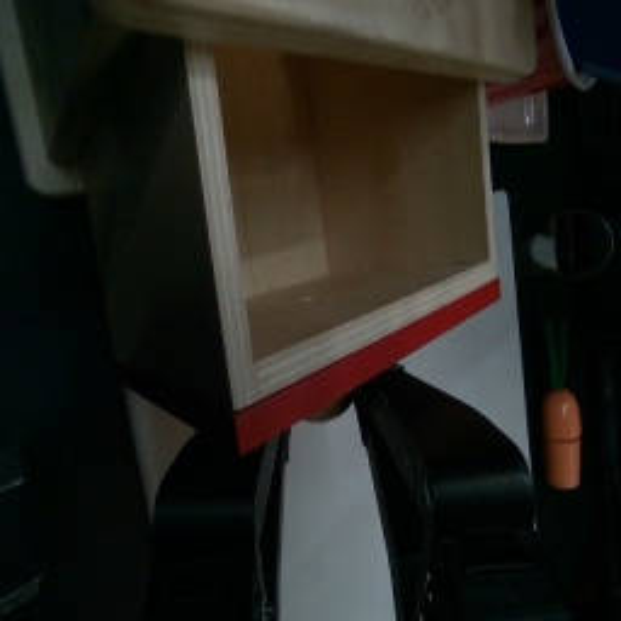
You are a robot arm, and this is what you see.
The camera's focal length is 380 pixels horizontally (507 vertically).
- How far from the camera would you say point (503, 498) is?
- About 0.071 m.
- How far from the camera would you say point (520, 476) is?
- About 0.072 m.
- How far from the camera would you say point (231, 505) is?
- About 0.070 m.
